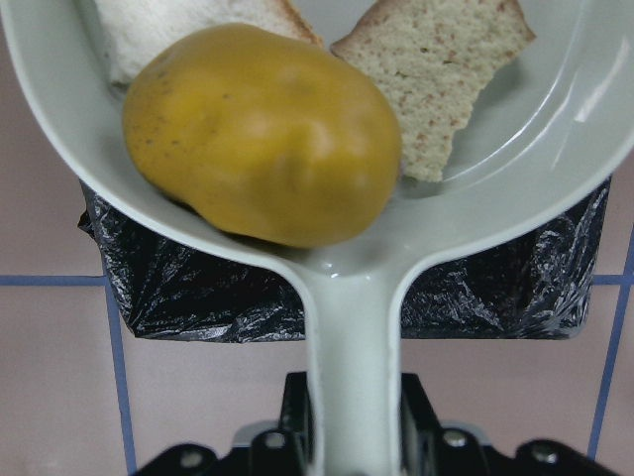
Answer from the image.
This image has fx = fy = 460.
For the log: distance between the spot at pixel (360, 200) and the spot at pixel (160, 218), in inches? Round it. 3 inches
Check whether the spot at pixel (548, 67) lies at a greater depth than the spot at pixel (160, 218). yes
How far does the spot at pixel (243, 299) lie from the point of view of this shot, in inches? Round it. 12 inches
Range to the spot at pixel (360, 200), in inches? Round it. 6 inches
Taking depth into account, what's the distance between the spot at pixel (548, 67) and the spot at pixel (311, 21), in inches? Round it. 4 inches
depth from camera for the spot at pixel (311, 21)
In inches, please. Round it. 8 inches
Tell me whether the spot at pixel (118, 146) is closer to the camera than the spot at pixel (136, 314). yes
